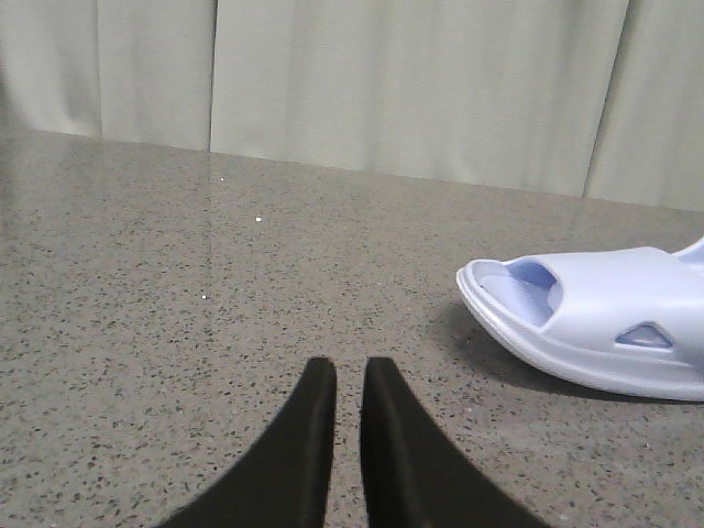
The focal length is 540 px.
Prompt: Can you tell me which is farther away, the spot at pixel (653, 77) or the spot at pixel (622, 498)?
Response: The spot at pixel (653, 77).

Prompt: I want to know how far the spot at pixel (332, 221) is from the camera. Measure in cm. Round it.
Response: Approx. 46 cm.

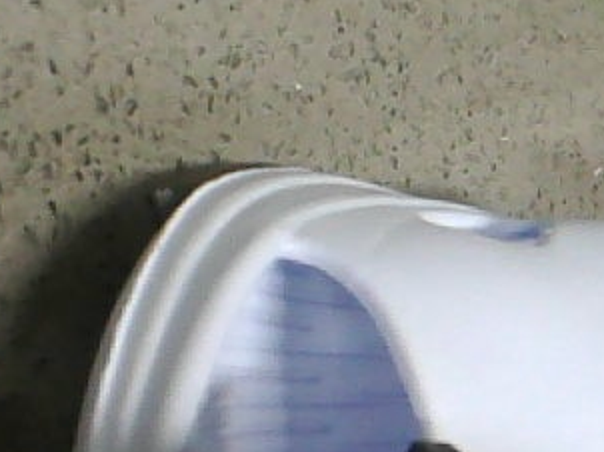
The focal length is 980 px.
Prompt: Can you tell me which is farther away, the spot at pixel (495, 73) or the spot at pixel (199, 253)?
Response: The spot at pixel (495, 73).

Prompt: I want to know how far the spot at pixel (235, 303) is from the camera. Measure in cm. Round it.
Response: Approx. 13 cm.

